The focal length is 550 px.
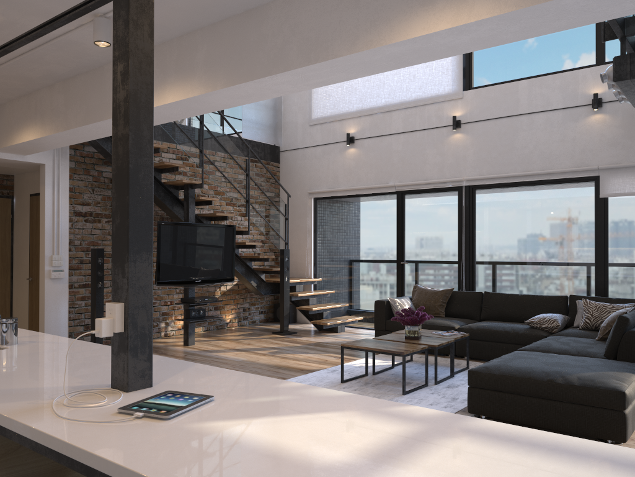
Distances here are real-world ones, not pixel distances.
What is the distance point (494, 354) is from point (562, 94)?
3216 mm

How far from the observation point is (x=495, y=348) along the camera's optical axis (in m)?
5.76

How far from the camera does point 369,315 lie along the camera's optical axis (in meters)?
8.28

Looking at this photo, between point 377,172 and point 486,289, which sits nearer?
point 486,289

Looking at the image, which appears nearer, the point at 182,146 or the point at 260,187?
the point at 182,146

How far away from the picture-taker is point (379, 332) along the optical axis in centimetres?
666

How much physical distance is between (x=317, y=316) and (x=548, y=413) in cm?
491

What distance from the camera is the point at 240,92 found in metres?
3.64

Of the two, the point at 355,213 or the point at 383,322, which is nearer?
the point at 383,322

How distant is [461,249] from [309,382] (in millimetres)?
3356

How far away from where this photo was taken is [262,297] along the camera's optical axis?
9.00 m

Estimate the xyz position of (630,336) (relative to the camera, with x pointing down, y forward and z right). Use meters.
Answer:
(0.68, 4.15, 2.36)

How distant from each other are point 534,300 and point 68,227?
17.9ft

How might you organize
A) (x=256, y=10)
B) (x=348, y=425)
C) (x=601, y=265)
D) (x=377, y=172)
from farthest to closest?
1. (x=377, y=172)
2. (x=601, y=265)
3. (x=256, y=10)
4. (x=348, y=425)

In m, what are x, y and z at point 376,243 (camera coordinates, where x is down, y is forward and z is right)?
(-0.05, 8.21, 0.88)

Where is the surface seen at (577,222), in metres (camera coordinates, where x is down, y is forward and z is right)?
(-0.29, 6.50, 3.08)

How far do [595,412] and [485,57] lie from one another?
5.19 metres

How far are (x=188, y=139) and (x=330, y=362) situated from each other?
10.3 ft

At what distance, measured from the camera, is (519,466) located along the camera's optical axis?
3.94ft

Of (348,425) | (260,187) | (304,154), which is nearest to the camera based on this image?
(348,425)

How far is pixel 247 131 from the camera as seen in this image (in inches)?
340

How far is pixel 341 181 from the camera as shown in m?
8.53

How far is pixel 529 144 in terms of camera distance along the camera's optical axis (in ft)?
22.2
